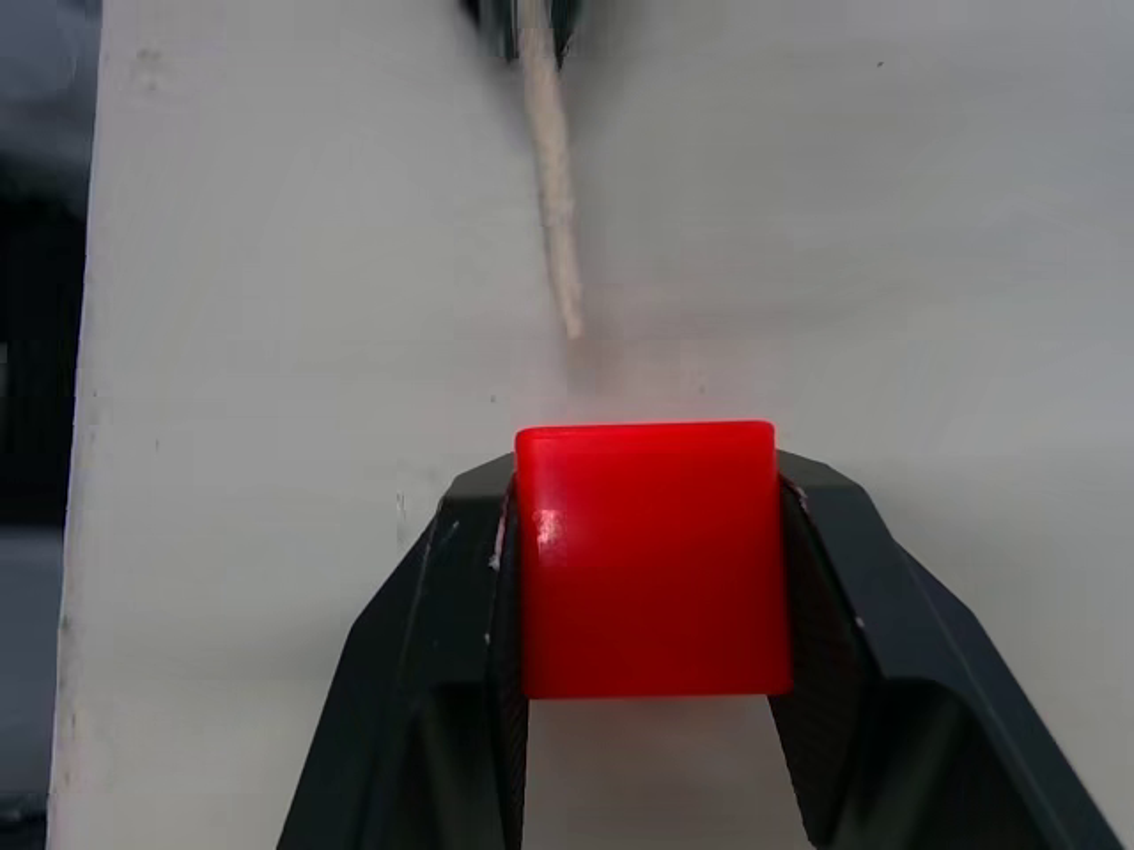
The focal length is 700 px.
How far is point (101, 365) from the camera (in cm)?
11.0
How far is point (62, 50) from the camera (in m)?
0.294
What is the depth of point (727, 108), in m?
0.116
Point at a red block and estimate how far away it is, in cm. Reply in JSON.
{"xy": [651, 567], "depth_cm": 7.5}
